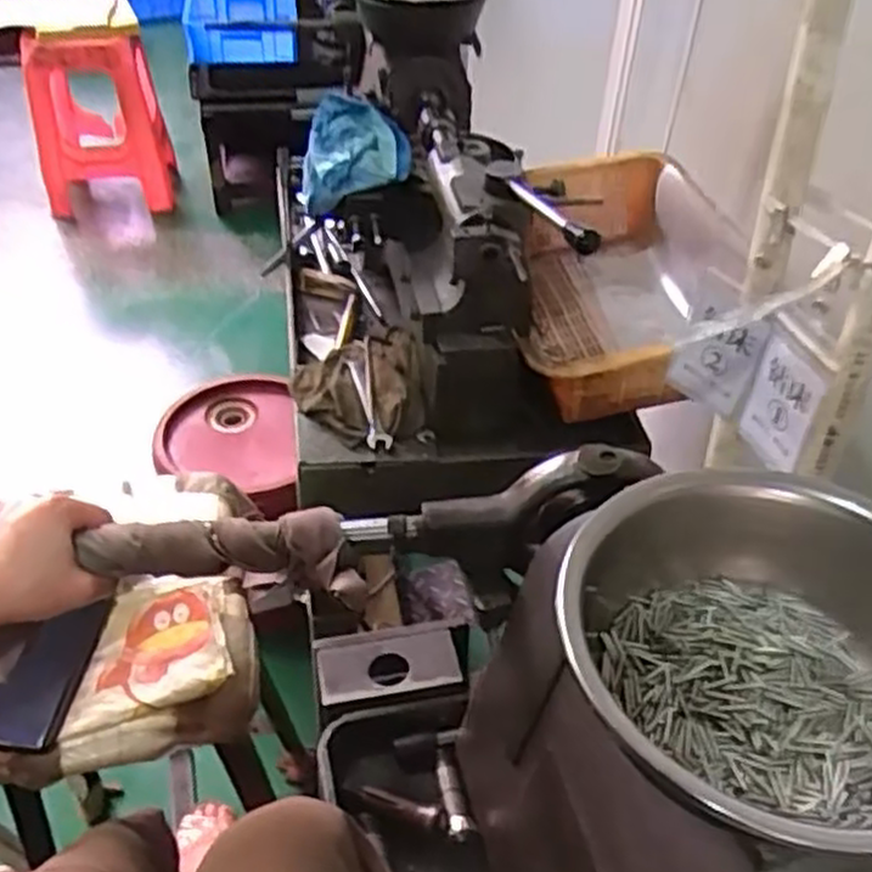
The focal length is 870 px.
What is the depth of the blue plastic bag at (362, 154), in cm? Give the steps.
Edge pixels: (331, 93), (331, 213)
Physical size ≈ 13.3 cm
Size in pixels = 213 - 93 = 120 px
Distance from the camera = focal length · physical size / size in pixels = 870 · 13.3 / 120 = 96.4 cm
